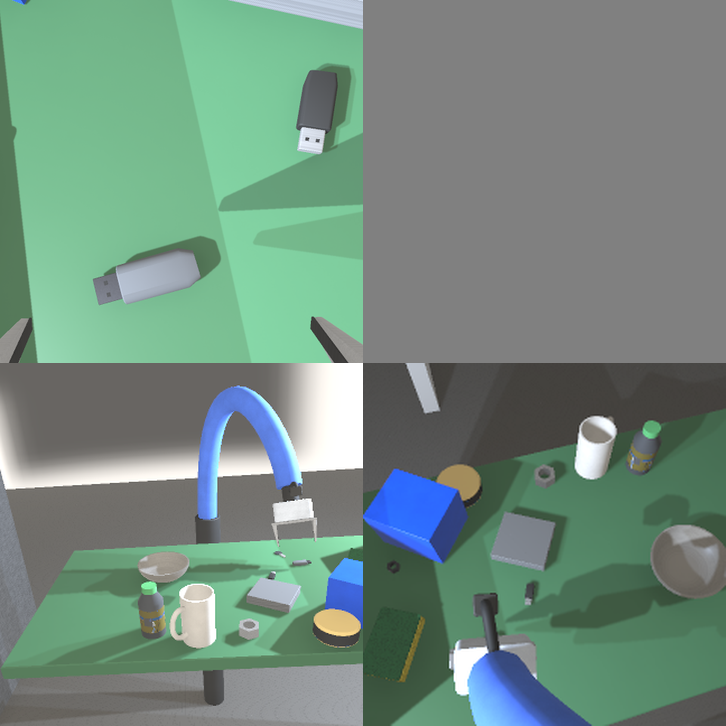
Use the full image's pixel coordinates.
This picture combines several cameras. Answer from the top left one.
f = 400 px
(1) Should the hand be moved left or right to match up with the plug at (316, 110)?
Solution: right
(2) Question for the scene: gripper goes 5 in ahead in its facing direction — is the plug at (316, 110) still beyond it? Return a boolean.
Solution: false
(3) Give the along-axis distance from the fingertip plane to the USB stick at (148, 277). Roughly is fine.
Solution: 4 cm
